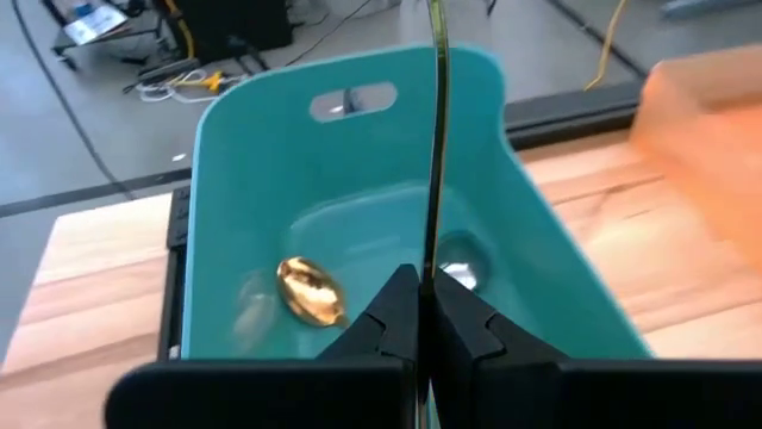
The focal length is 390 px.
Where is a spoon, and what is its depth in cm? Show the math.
Pixel: (311, 290)
Endpoints: (295, 313), (330, 277)
Size in the image = √((330 − 295)² + (313 − 277)²) = 50 px
Real size ≈ 3.2 cm
Depth = focal length × real size ÷ size in the image = 390 × 3.2 ÷ 50 = 25.0 cm
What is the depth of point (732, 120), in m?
0.367
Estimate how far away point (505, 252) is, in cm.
27.2
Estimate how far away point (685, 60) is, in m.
0.325
